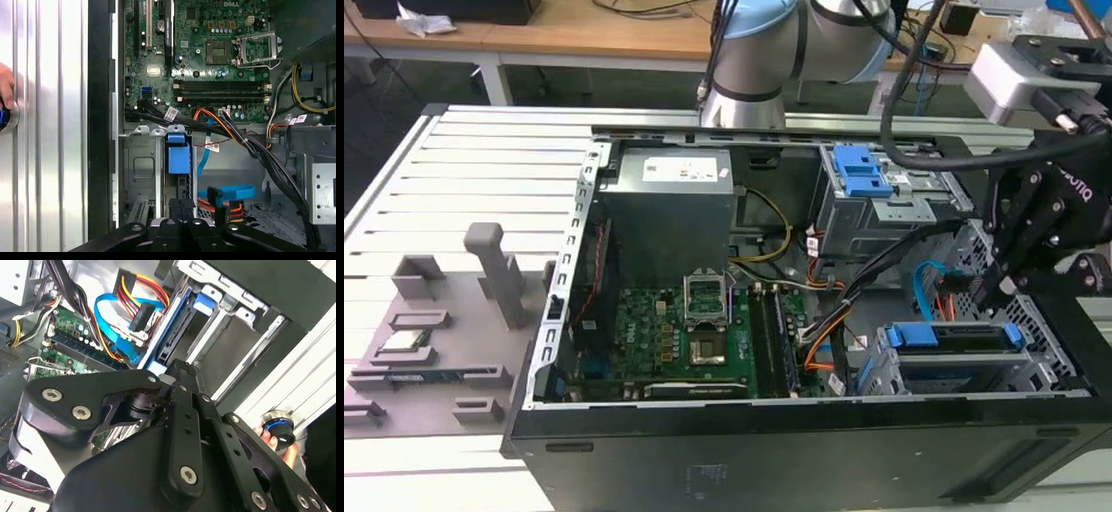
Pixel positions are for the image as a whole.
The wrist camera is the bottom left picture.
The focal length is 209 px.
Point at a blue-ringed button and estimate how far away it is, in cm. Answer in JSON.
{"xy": [278, 430], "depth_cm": 40.0}
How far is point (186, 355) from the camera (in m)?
0.206
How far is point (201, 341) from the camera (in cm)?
19.3
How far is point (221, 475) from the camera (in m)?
0.078
